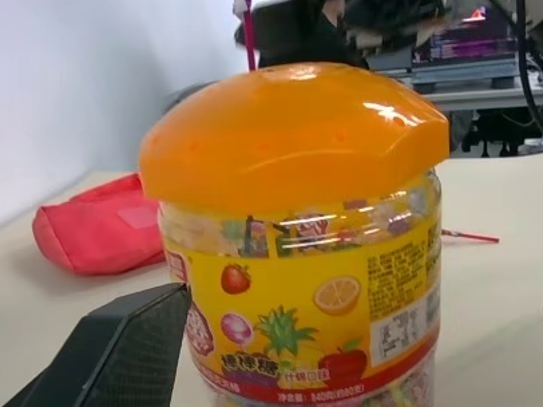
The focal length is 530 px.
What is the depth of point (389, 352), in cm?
20.6
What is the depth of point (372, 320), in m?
0.196
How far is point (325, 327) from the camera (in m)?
0.192
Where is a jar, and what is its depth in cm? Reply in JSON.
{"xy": [306, 285], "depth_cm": 18.4}
